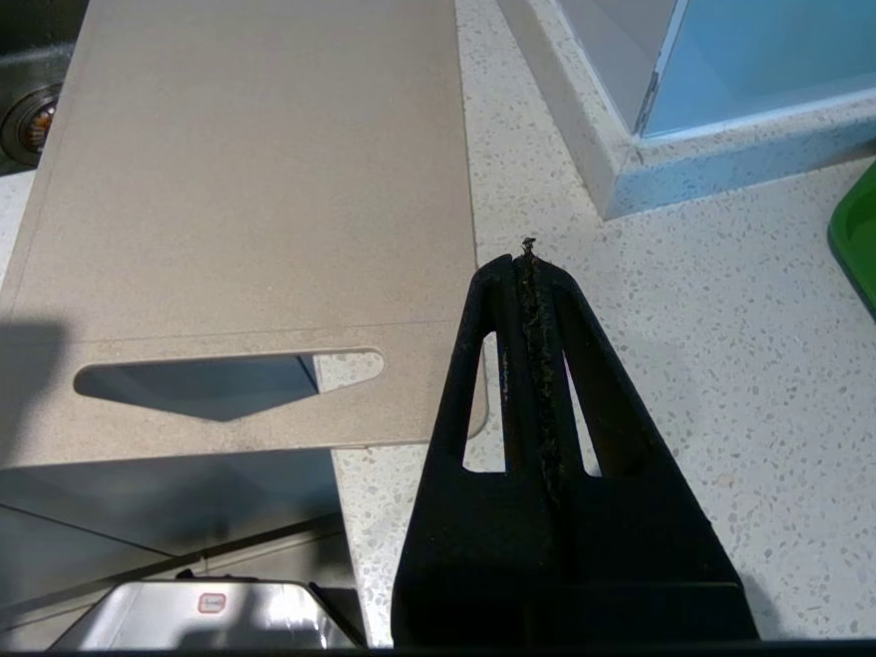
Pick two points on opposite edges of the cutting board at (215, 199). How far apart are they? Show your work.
Real span ≈ 24.1 cm
Edges: (25, 212), (468, 184)
Apparent span = √((468 - 25)² + (212 - 184)²) = 444 px
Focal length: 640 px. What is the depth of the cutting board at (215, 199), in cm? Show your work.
Distance = focal length × real span / apparent span = 640 × 24.1 / 444 = 34.7 cm
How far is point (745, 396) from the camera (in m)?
0.30
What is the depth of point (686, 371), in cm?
30.5
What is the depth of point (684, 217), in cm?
34.2
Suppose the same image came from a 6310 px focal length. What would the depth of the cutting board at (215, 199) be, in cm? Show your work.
Distance = focal length × real span / apparent span = 6310 × 24.1 / 444 = 342.5 cm
